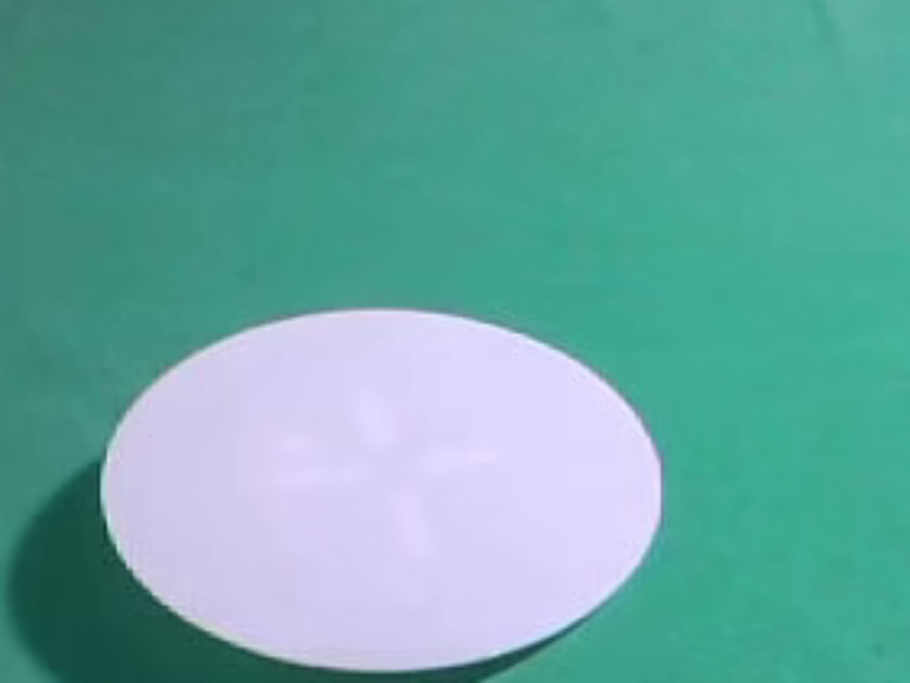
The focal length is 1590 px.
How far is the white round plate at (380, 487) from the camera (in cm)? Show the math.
Actual size ~ 11.9 cm
Opposite edges: (102, 492), (659, 492)
Apparent size = 659 - 102 = 557 px
Distance = focal length * actual size / apparent size = 1590 * 11.9 / 557 = 34.0 cm
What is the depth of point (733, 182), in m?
0.466
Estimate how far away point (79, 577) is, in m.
0.339
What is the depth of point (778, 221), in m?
0.447
